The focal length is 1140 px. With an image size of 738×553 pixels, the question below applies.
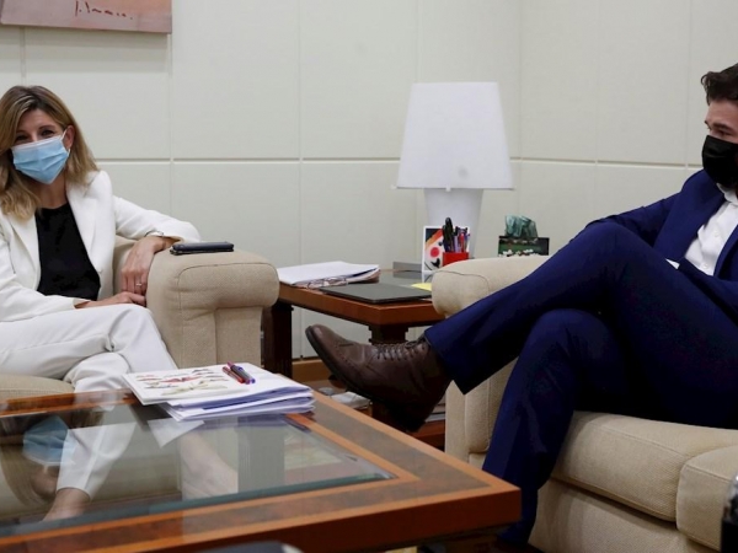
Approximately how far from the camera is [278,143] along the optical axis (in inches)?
181

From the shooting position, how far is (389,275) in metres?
4.26

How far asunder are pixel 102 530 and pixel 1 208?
1.99 metres

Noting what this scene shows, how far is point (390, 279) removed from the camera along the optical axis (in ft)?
13.6

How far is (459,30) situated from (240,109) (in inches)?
41.5

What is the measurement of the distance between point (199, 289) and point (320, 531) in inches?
66.5

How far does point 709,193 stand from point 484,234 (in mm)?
2018

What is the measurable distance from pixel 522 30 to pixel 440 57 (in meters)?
0.40

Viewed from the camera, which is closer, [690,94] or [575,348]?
[575,348]

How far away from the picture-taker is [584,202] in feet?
15.0

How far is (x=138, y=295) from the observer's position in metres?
3.45

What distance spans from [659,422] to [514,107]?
2.60 metres

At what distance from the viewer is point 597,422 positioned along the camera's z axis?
265cm

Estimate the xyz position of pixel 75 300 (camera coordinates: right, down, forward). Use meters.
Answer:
(-0.86, 0.07, 3.37)

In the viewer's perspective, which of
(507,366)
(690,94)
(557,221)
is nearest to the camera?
(507,366)

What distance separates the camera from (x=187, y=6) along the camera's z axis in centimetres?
436

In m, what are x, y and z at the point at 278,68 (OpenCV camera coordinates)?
(-0.36, -0.83, 4.55)

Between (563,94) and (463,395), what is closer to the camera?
(463,395)

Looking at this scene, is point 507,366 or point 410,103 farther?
point 410,103

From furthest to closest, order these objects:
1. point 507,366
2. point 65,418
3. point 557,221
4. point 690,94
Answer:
point 557,221, point 690,94, point 507,366, point 65,418

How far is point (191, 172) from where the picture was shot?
443cm

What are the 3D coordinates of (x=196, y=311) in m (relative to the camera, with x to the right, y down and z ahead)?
(-0.50, 0.10, 3.29)

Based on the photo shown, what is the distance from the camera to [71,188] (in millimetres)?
3614
